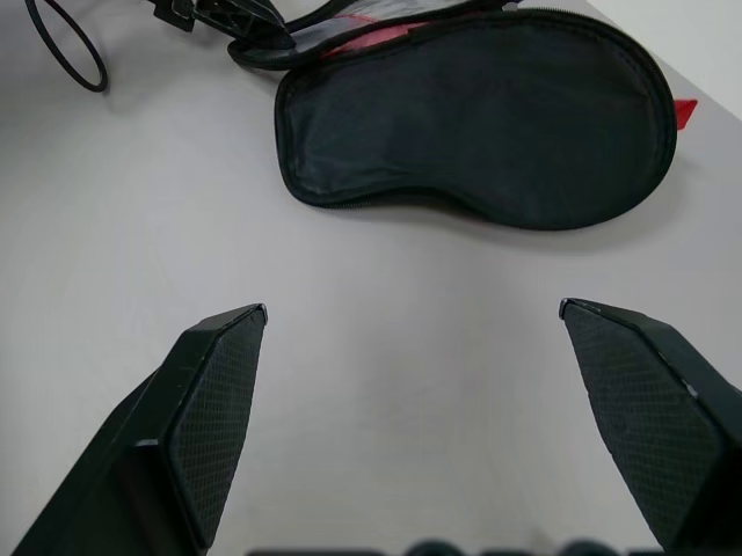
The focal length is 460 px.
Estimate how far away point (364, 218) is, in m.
0.299
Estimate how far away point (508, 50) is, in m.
0.316
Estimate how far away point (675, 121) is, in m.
0.303
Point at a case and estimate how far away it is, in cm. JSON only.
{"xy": [487, 116], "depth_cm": 30.5}
